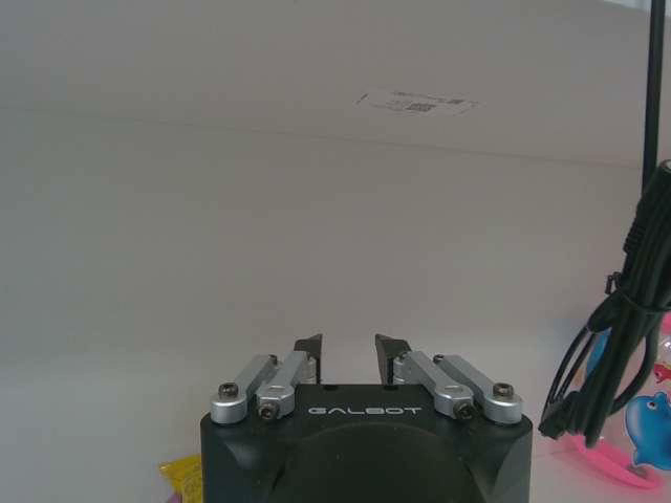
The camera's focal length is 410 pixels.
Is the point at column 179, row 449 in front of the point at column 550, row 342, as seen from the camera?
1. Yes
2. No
1
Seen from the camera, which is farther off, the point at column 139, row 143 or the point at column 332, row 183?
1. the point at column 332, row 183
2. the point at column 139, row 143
1
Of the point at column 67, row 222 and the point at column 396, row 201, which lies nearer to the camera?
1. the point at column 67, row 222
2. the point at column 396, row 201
1
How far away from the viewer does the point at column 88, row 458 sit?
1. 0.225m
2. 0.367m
2
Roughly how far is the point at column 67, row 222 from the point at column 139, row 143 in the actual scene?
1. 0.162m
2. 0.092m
2
